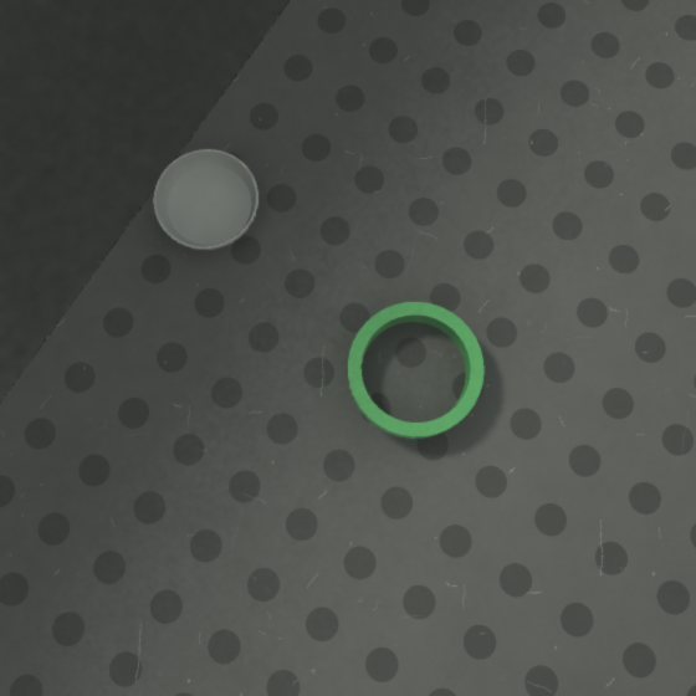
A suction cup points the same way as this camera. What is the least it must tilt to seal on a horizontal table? 10 degrees
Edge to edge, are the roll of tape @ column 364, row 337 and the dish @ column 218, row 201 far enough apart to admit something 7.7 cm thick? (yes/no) yes
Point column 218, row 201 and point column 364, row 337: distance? 15.5 cm
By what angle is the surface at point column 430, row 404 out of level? 0 degrees
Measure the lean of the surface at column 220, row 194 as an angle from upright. 90 degrees
